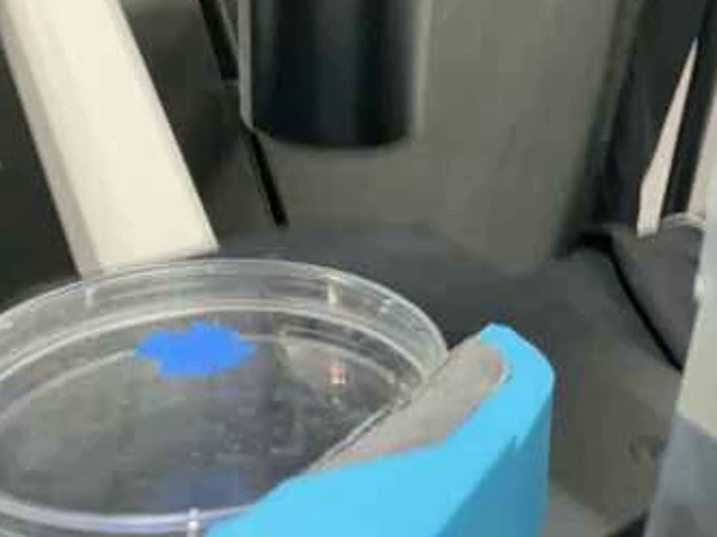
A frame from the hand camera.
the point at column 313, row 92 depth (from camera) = 8 in.
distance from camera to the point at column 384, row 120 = 9 in.
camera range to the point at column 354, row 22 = 8 in.
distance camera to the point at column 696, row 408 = 5 in.
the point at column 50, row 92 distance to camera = 15 in.
